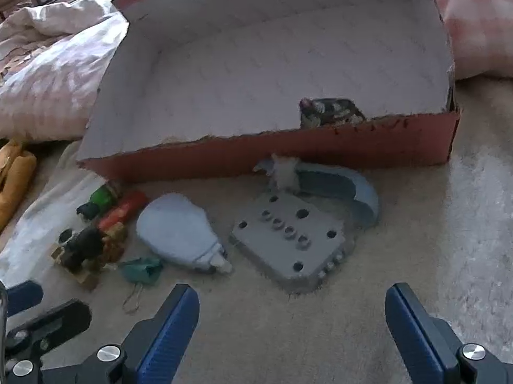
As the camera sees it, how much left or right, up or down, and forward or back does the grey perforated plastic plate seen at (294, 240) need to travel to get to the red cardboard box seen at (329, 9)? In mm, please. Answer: right 32, then up 194, then forward 89
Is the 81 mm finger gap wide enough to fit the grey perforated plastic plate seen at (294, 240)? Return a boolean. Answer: true
